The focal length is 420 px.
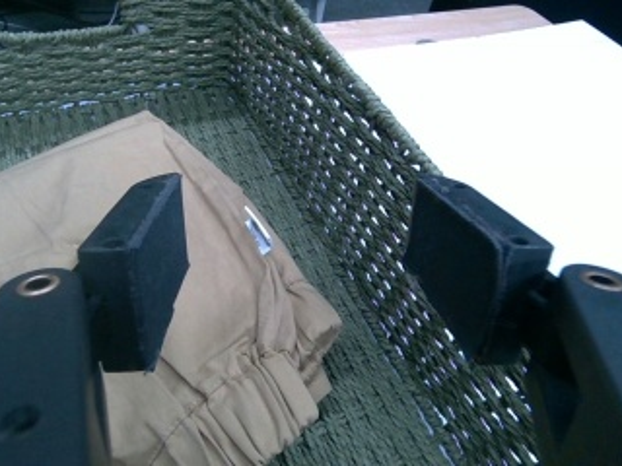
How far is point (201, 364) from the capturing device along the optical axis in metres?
0.19

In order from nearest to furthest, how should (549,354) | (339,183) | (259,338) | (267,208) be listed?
1. (549,354)
2. (259,338)
3. (339,183)
4. (267,208)

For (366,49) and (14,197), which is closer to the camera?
(14,197)

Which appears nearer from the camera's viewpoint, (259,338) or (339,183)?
(259,338)

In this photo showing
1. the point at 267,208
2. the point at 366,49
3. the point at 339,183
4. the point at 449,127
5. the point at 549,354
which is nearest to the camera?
the point at 549,354

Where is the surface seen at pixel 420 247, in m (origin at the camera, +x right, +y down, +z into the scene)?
(0.028, 0.004, 0.110)

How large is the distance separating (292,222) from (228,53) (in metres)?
0.16

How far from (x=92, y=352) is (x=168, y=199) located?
0.147 feet

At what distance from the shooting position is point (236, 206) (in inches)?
9.80

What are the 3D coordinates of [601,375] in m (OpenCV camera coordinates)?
(0.039, 0.019, 0.060)

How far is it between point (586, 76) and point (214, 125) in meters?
0.47

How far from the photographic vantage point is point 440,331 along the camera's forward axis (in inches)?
8.15

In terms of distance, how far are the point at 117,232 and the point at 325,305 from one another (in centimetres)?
15.1

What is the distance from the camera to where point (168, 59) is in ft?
1.04

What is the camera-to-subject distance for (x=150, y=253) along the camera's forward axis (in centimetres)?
8.4

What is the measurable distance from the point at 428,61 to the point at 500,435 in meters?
0.41

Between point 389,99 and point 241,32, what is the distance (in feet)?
0.56

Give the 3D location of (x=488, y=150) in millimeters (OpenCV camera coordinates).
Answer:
(163, -76, 402)

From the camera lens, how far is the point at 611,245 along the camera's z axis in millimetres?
356

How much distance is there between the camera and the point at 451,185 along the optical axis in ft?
0.35

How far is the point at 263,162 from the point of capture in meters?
0.32

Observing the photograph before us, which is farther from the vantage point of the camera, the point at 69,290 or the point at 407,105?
the point at 407,105

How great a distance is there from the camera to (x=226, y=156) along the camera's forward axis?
0.32 metres
